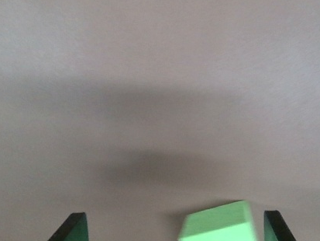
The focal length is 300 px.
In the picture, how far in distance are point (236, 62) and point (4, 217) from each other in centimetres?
29.8

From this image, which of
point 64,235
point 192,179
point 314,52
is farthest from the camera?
point 192,179

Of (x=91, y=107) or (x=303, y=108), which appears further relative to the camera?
(x=91, y=107)

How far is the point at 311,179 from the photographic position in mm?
280

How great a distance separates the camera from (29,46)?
1.065ft

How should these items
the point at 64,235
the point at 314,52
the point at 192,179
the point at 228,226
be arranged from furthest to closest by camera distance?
the point at 192,179 → the point at 314,52 → the point at 228,226 → the point at 64,235

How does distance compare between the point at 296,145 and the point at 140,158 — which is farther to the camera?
the point at 140,158

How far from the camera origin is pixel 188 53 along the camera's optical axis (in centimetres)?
29.1

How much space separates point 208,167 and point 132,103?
10.1 centimetres

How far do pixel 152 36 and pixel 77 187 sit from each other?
176 millimetres

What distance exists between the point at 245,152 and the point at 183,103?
0.08 m

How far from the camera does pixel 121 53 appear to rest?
305 mm

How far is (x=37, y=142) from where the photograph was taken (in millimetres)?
334

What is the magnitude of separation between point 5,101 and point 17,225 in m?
0.14

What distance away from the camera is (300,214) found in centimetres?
28.6

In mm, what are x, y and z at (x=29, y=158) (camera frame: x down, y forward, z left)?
(40, 338, 137)

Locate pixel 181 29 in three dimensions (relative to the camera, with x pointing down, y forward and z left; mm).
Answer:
(-89, 290, -21)

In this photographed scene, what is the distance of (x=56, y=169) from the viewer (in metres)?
0.33

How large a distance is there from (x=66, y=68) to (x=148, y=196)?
0.515ft

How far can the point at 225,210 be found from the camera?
28.2cm

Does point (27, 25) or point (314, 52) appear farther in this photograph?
point (27, 25)

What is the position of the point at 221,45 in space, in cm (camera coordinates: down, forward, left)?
(-7.3, 28.4, -6.0)

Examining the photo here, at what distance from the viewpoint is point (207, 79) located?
29.0cm
